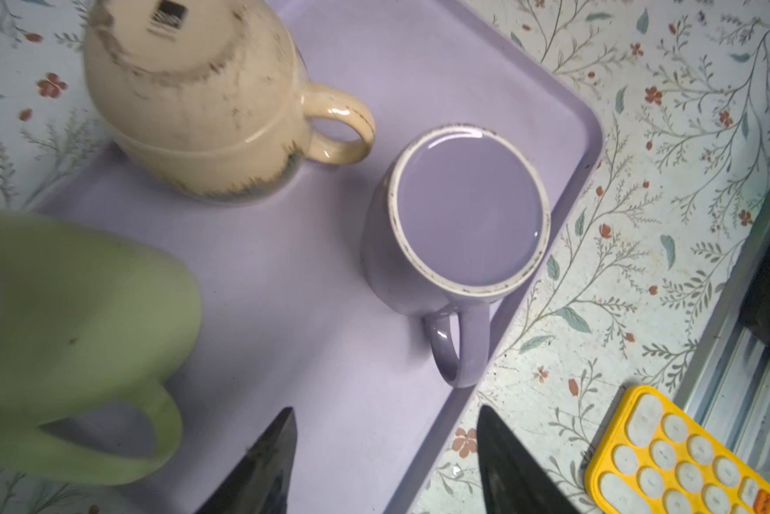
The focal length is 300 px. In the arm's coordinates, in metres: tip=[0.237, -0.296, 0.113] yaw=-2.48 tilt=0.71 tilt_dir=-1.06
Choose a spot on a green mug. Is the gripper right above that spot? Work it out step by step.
Green mug: pixel (67, 310)
Going straight down, the gripper lands at: (363, 378)
Gap right in the picture ≈ -0.105 m
Gap up in the picture ≈ 0.035 m
Picture right, in the arm's axes = (cos(yaw), sin(yaw)) = (cos(-2.48), sin(-2.48)) = (-0.789, -0.614)
Picture up, in the arm's axes = (-sin(yaw), cos(yaw)) = (0.614, -0.789)
Move = gap right · picture right + gap up · picture up = -0.105 · (-0.789, -0.614) + 0.035 · (0.614, -0.789) = (0.104, 0.037) m
New position = tip + move = (0.237, -0.296) + (0.104, 0.037) = (0.341, -0.259) m
Distance to move = √(0.104² + 0.037²) = 0.110 m
Lined up (within 0.02 m)? 0.110 ≥ 0.02, so no
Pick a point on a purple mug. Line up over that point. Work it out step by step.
Purple mug: pixel (470, 213)
Going straight down, the gripper lands at: (363, 378)
Gap right in the picture ≈ 0.041 m
Gap up in the picture ≈ 0.073 m
Picture right, in the arm's axes = (cos(yaw), sin(yaw)) = (cos(-2.48), sin(-2.48)) = (-0.789, -0.614)
Picture up, in the arm's axes = (-sin(yaw), cos(yaw)) = (0.614, -0.789)
Move = gap right · picture right + gap up · picture up = 0.041 · (-0.789, -0.614) + 0.073 · (0.614, -0.789) = (0.012, -0.083) m
New position = tip + move = (0.237, -0.296) + (0.012, -0.083) = (0.249, -0.379) m
Distance to move = √(0.012² + (-0.083)²) = 0.084 m
Lined up to begin with (within 0.02 m)? 0.084 ≥ 0.02, so no
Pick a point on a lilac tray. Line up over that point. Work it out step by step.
Lilac tray: pixel (419, 58)
Going straight down, the gripper lands at: (363, 378)
Gap right in the picture ≈ 0.043 m
Gap up in the picture ≈ 0.228 m
Picture right, in the arm's axes = (cos(yaw), sin(yaw)) = (cos(-2.48), sin(-2.48)) = (-0.789, -0.614)
Picture up, in the arm's axes = (-sin(yaw), cos(yaw)) = (0.614, -0.789)
Move = gap right · picture right + gap up · picture up = 0.043 · (-0.789, -0.614) + 0.228 · (0.614, -0.789) = (0.106, -0.206) m
New position = tip + move = (0.237, -0.296) + (0.106, -0.206) = (0.343, -0.502) m
Distance to move = √(0.106² + (-0.206)²) = 0.232 m
Lined up to begin with (within 0.02 m)? 0.232 ≥ 0.02, so no
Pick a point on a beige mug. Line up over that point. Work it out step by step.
Beige mug: pixel (192, 94)
Going straight down, the gripper lands at: (363, 378)
Gap right in the picture ≈ -0.075 m
Gap up in the picture ≈ 0.113 m
Picture right, in the arm's axes = (cos(yaw), sin(yaw)) = (cos(-2.48), sin(-2.48)) = (-0.789, -0.614)
Picture up, in the arm's axes = (-sin(yaw), cos(yaw)) = (0.614, -0.789)
Move = gap right · picture right + gap up · picture up = -0.075 · (-0.789, -0.614) + 0.113 · (0.614, -0.789) = (0.129, -0.043) m
New position = tip + move = (0.237, -0.296) + (0.129, -0.043) = (0.366, -0.339) m
Distance to move = √(0.129² + (-0.043)²) = 0.136 m
Lined up to begin with (within 0.02 m)? 0.136 ≥ 0.02, so no
